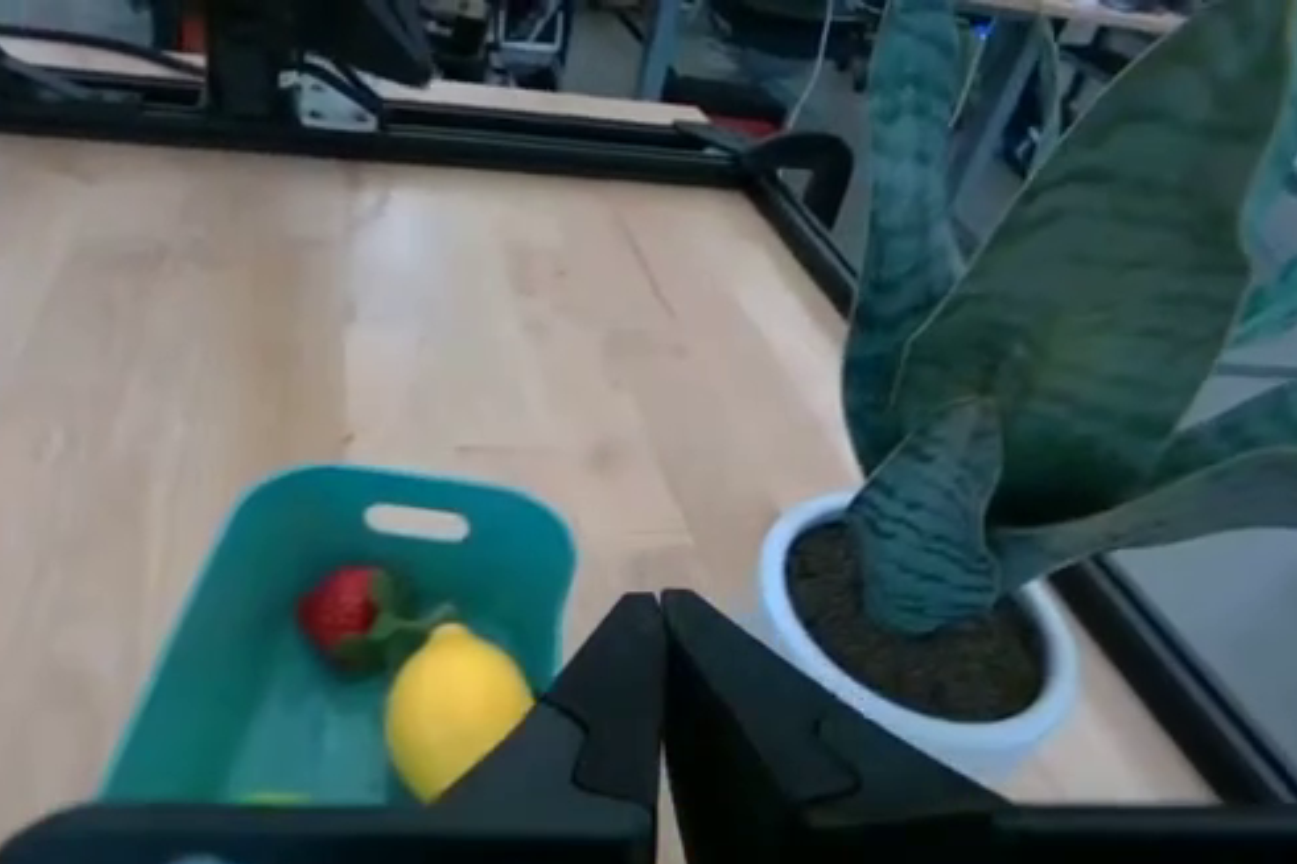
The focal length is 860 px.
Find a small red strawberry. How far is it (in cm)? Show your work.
Pixel: (352, 622)
Endpoints: (320, 654), (399, 588)
Size in pixels = √((399 - 320)² + (654 - 588)²) = 103 px
Real size ≈ 3.2 cm
Depth = focal length · real size / size in pixels = 860 · 3.2 / 103 = 26.7 cm
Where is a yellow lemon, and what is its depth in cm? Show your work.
Pixel: (458, 701)
Endpoints: (393, 759), (501, 651)
Size in pixels = √((501 - 393)² + (759 - 651)²) = 153 px
Real size ≈ 4.2 cm
Depth = focal length · real size / size in pixels = 860 · 4.2 / 153 = 23.6 cm
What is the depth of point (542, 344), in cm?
45.2
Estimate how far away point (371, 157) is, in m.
0.594
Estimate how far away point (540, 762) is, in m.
0.063
